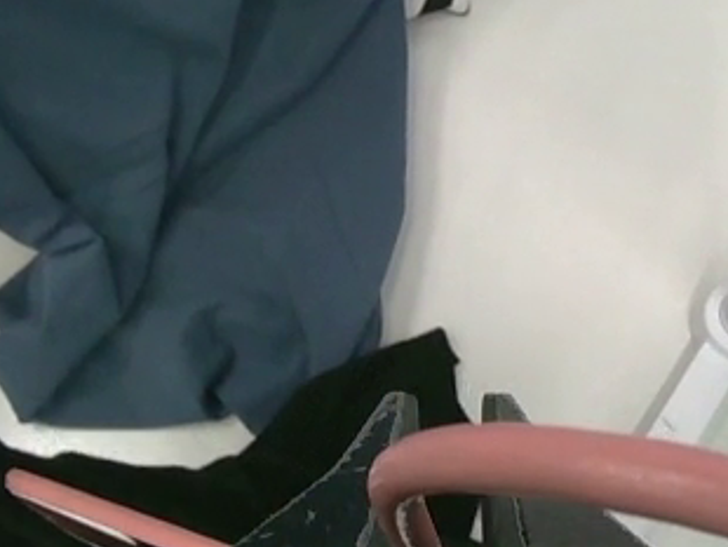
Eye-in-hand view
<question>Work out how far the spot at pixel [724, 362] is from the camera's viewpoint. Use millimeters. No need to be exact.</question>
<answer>569 mm</answer>
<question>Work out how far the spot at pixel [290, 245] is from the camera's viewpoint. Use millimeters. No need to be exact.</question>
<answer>580 mm</answer>
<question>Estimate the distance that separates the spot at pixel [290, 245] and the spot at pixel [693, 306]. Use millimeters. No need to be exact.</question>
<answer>272 mm</answer>
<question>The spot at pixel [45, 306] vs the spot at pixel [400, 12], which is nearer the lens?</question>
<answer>The spot at pixel [45, 306]</answer>
